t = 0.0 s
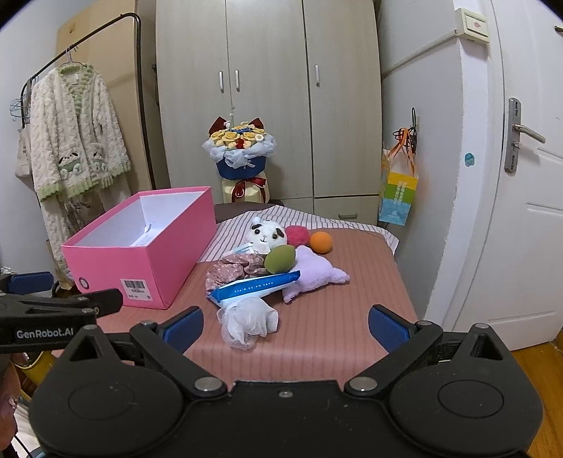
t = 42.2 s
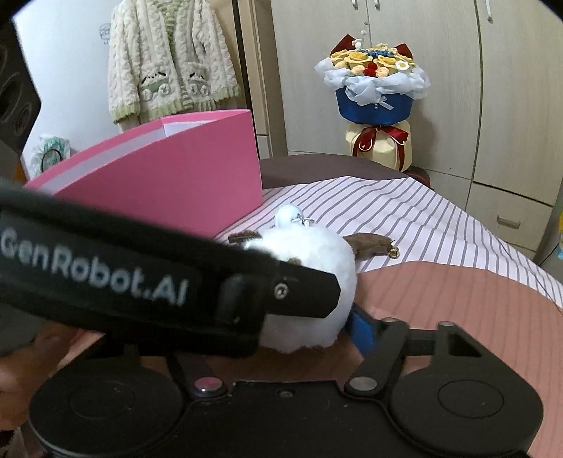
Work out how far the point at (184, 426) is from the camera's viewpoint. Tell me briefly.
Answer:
Somewhere near 1.6 inches.
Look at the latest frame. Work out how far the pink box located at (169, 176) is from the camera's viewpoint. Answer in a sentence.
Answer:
I'd say 7.5 inches.
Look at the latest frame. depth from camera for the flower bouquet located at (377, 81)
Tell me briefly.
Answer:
Around 18.0 inches.
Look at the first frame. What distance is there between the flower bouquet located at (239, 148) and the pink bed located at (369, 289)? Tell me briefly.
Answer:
approx 28.0 inches
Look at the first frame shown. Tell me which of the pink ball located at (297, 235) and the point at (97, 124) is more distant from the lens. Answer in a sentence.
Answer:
The farther one is the point at (97, 124).
